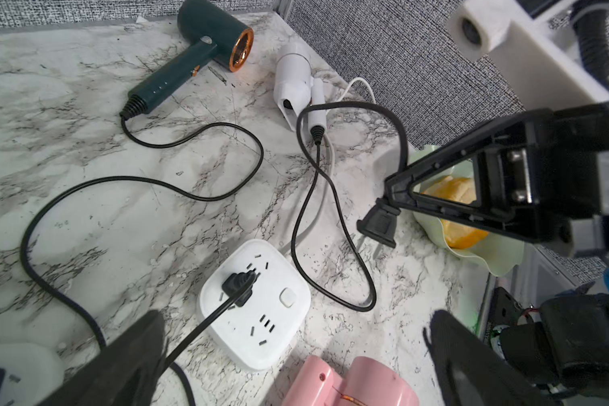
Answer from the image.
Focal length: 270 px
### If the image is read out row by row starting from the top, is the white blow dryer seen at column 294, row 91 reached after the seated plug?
no

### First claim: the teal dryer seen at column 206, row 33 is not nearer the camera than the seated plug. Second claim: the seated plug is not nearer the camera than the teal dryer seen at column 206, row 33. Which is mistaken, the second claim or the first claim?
the second claim

